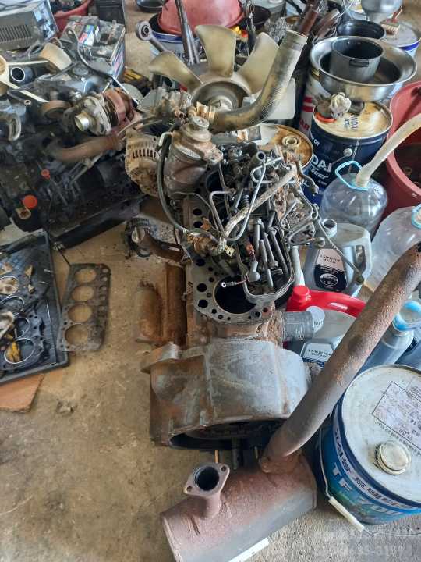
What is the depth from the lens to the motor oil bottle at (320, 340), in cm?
121.9
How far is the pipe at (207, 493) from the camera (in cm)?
98.4
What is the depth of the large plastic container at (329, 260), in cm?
141.6
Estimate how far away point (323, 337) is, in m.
1.159
